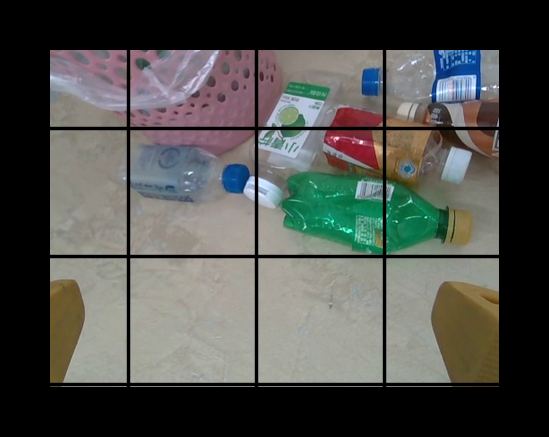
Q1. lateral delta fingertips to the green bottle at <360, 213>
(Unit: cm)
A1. 9.2 cm right.

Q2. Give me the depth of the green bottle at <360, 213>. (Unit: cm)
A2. 31.6 cm.

